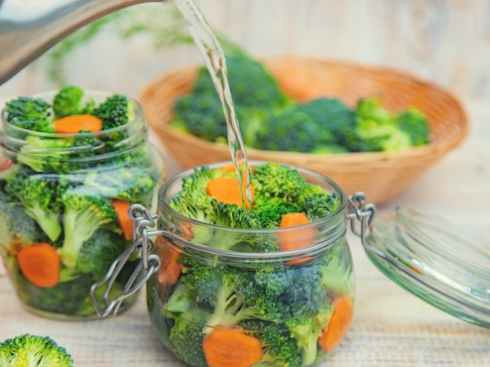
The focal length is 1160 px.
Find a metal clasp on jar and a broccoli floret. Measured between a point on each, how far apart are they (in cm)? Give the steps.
Metal clasp on jar: at (118, 264), depth ≈ 57.2 cm
Broccoli floret: at (244, 100), depth ≈ 84.7 cm
Offset across the image ≈ 12.5 cm
Depth offset = 84.7 - 57.2 = 27.5 cm
Distance = sqrt(offset across the image^2 + depth offset^2) = sqrt(12.5^2 + 27.5^2) = 30.2 cm
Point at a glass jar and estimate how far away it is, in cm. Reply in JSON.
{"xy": [301, 282], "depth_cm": 53.7}
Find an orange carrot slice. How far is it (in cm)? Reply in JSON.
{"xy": [231, 350], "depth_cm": 53.9}
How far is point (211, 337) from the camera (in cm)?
54.0
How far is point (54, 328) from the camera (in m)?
0.60
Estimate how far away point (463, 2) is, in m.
1.04
